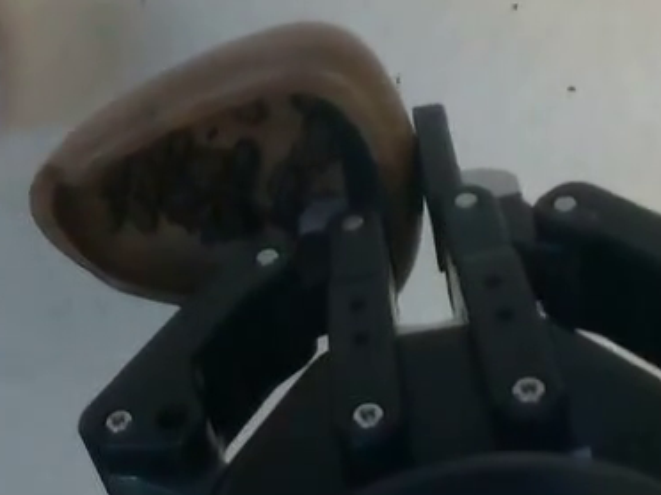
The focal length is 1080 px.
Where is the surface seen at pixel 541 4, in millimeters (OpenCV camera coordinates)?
(77, -89, 411)

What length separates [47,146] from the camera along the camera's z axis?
17.35 inches

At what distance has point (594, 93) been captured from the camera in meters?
0.437

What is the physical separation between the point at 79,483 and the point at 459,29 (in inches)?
12.81

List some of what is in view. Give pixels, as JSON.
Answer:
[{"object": "cup", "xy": [226, 160]}]

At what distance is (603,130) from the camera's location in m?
0.448

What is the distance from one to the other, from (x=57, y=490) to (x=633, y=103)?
359mm

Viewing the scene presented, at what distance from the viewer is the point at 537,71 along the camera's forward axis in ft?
1.408

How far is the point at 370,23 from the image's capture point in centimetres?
41.3

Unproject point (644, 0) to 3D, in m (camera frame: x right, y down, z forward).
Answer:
(0.114, -0.090, 0.413)

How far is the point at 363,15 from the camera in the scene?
410 mm

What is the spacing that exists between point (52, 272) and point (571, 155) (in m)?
0.231

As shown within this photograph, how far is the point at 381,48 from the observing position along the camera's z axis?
16.51 inches

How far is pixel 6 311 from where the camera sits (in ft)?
1.629

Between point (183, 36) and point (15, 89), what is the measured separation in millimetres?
71
